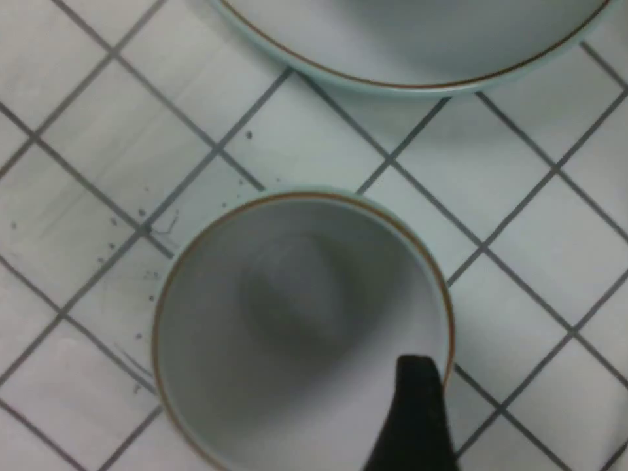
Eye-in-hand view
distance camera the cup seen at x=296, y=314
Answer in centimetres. 22 cm
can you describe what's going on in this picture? a pale round bowl or cup with a thin brown rim is seen from above on a white tiled surface with dark grid lines. part of another pale dish with a similar rim shows at the top edge. a dark, blurry gripper finger pokes in from the bottom.
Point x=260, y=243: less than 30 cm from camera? Yes
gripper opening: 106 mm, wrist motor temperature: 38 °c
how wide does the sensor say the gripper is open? 106 mm
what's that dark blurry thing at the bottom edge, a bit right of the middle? it looks like one of the gripper's own fingers.
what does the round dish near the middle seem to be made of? it looks like glazed ceramic.
